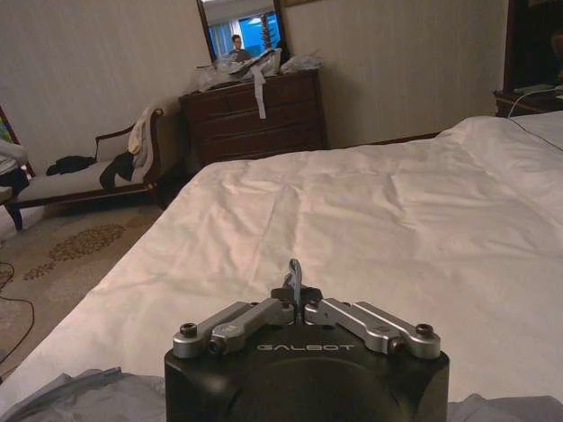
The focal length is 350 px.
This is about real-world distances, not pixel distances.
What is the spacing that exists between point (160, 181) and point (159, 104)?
2.188 feet

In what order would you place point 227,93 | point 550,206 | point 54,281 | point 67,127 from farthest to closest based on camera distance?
point 67,127 → point 227,93 → point 54,281 → point 550,206

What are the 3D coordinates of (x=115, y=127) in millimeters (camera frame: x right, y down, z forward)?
(-1725, -871, 3625)

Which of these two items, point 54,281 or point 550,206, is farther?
point 54,281

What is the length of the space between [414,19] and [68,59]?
3.22 m

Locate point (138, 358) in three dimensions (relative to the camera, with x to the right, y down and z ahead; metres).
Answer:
(-0.243, 0.251, 0.591)

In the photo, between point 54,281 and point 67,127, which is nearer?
point 54,281

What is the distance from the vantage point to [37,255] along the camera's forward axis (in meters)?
2.71

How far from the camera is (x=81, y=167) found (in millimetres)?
3607

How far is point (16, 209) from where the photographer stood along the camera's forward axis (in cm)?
329.5

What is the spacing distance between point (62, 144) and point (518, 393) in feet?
14.31

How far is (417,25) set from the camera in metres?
3.01

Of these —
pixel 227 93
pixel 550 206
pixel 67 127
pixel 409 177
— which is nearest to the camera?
pixel 550 206

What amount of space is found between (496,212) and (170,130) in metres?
2.77

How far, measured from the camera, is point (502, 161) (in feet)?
3.35

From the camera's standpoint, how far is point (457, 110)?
128.60 inches

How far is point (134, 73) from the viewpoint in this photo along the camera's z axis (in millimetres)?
3381

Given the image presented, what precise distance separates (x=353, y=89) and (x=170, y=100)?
164.6cm

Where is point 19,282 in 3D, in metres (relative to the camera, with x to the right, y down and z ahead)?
(-1.782, 0.490, 2.345)

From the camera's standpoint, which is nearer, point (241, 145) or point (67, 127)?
point (241, 145)

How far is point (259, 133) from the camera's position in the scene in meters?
3.00

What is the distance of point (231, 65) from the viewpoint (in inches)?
117.18

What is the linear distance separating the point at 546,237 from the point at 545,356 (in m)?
0.31
